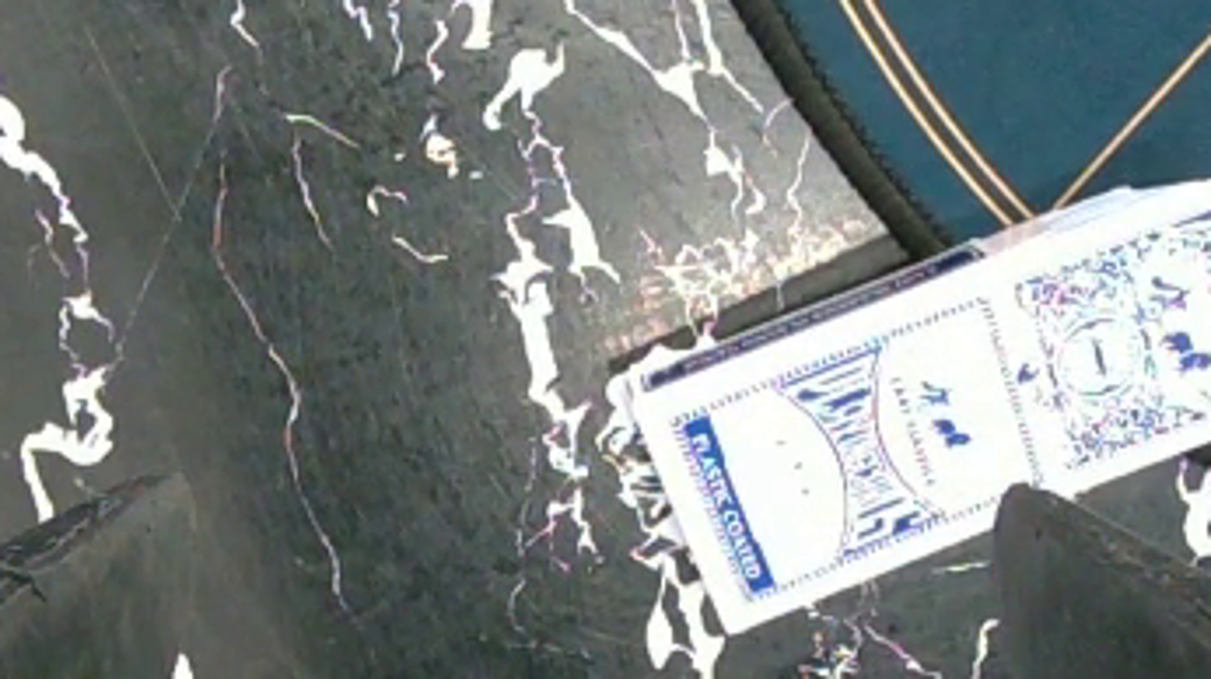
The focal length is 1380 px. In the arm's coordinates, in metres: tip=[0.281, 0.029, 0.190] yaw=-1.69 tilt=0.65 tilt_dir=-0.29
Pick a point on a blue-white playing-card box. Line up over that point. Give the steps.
Blue-white playing-card box: at (1104, 337)
Where the gripper would land: (495, 247)
Gap right in the picture ≈ 0.139 m
Gap up in the picture ≈ -0.018 m
Picture right, in the arm's axes = (cos(yaw), sin(yaw)) = (cos(-1.69), sin(-1.69)) = (-0.119, -0.993)
Picture up, in the arm's axes = (-sin(yaw), cos(yaw)) = (0.993, -0.119)
Move = gap right × picture right + gap up × picture up = 0.139 × (-0.119, -0.993) + (-0.018) × (0.993, -0.119) = (-0.034, -0.136) m
Target = tip + move = (0.281, 0.029) + (-0.034, -0.136) = (0.247, -0.107) m
Distance to move = √((-0.034)² + (-0.136)²) = 0.140 m
Lined up before the move (within 0.02 m)? 0.140 ≥ 0.02, so no
